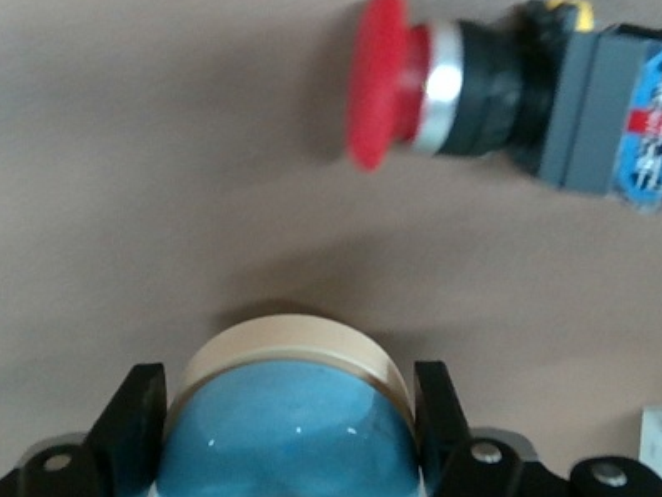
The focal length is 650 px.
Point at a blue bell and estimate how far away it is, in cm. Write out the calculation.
Location: (284, 436)
Edges: (164, 433), (414, 433)
Size in the image = 414 - 164 = 250 px
Real size ≈ 5.2 cm
Distance from the camera = focal length * real size / size in the image = 650 * 5.2 / 250 = 13.5 cm
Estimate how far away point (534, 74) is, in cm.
12.8
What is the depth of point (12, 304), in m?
0.171
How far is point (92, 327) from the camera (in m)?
0.172
